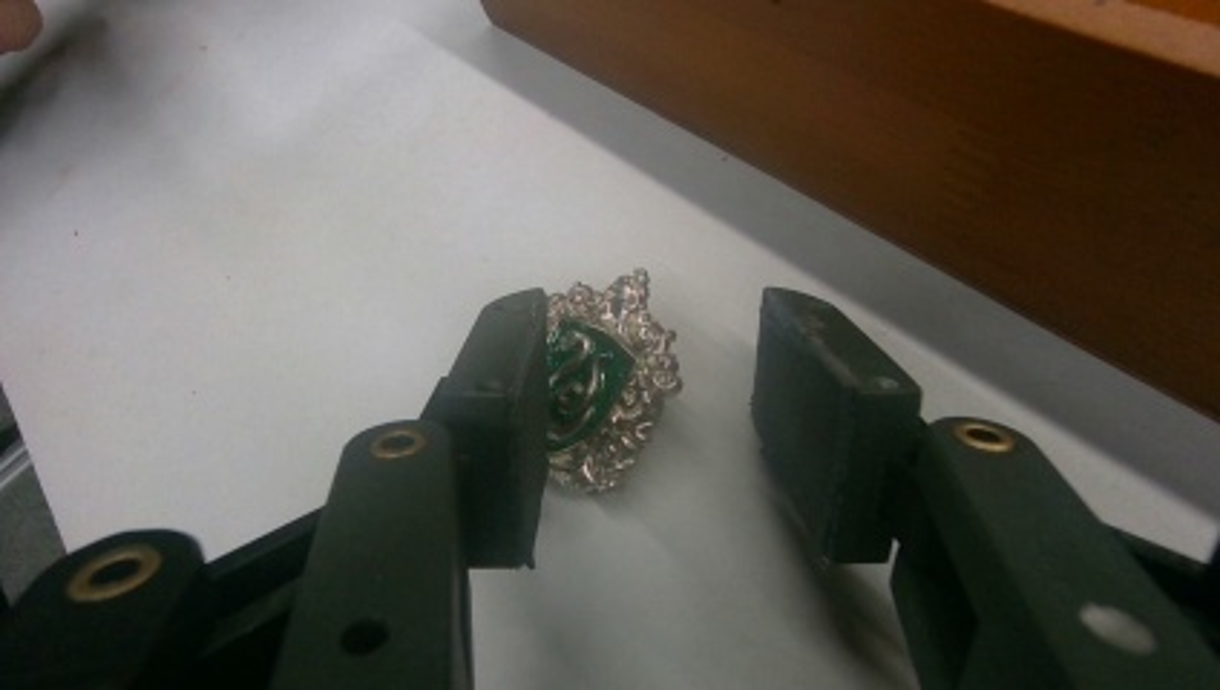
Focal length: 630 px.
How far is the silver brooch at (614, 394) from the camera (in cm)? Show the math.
True size ≈ 3.4 cm
Edge pixels: (614, 283), (614, 487)
Apparent size = 487 - 283 = 204 px
Distance from the camera = focal length · true size / apparent size = 630 · 3.4 / 204 = 10.5 cm
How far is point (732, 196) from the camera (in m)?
0.131
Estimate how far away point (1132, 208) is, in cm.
7.9
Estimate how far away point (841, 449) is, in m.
0.071
